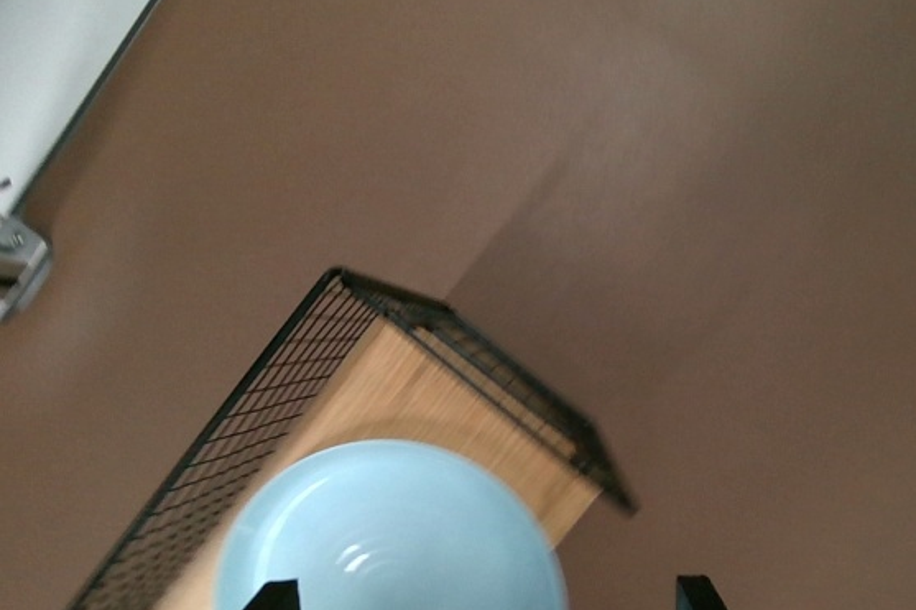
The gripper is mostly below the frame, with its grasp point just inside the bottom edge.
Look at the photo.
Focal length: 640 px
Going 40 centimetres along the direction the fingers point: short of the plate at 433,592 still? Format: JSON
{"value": false}
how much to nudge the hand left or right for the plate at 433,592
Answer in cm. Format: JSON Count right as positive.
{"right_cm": -3.7}
